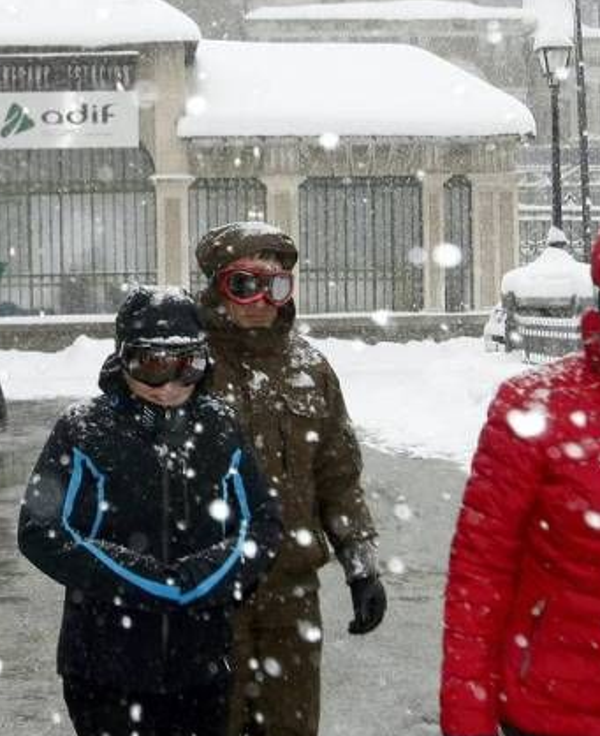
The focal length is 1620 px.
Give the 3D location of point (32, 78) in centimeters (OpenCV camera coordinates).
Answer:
(-487, -527, 2960)

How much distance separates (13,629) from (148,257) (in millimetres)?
21950

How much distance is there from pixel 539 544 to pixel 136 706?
1.04 meters

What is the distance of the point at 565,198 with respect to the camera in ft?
154

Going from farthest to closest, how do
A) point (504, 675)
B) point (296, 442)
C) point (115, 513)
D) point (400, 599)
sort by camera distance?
point (400, 599) → point (296, 442) → point (115, 513) → point (504, 675)

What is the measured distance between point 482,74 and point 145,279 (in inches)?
948

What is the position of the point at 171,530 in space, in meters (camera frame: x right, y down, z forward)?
(-0.28, 0.36, 3.63)

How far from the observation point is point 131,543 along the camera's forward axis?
11.9 feet

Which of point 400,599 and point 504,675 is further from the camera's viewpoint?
point 400,599

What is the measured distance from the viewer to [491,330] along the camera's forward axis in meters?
25.3

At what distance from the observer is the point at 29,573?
9308mm

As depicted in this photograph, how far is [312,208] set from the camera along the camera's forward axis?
29569 millimetres

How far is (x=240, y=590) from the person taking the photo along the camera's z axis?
11.9 feet

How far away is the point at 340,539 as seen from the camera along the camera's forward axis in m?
4.35

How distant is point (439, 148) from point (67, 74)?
6900 millimetres

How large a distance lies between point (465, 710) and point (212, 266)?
1.75 metres

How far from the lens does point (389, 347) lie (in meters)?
28.2

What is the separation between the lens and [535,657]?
2.99m

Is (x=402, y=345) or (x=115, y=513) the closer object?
(x=115, y=513)

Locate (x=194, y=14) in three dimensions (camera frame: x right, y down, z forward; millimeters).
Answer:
(-3090, -10292, 47099)

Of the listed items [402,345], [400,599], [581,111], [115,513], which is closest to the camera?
[115,513]

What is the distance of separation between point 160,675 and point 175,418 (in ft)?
1.83
